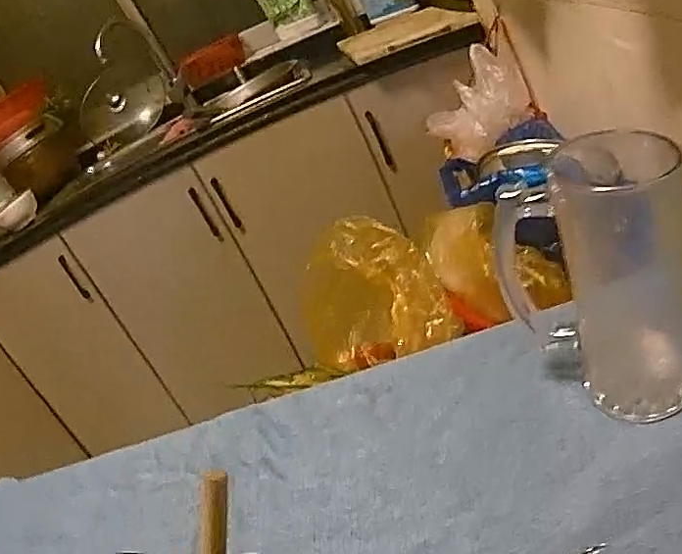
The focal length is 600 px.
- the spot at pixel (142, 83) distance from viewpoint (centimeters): 175
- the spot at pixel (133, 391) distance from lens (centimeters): 153
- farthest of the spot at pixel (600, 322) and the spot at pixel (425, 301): spot at pixel (425, 301)
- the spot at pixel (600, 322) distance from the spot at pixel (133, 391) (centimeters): 143
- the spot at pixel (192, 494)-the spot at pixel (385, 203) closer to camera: spot at pixel (192, 494)
